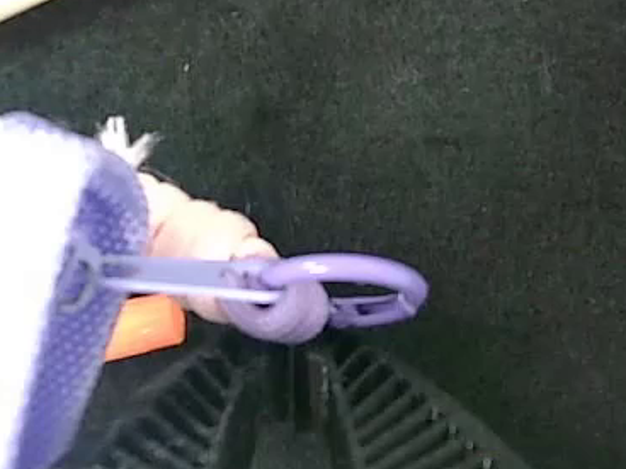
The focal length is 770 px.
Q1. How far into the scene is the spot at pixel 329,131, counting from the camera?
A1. Around 14.1cm.

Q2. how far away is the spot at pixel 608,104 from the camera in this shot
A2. Around 13.8cm.

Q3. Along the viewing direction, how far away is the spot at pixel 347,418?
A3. Around 11.0cm.

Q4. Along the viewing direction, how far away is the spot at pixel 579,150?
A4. Around 13.8cm.

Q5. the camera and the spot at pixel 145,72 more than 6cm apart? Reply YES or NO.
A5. YES.

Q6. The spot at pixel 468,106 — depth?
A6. Around 14.0cm.

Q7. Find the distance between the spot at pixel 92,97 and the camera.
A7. Around 14.4cm.

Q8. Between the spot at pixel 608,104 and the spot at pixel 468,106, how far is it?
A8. Around 2.5cm.

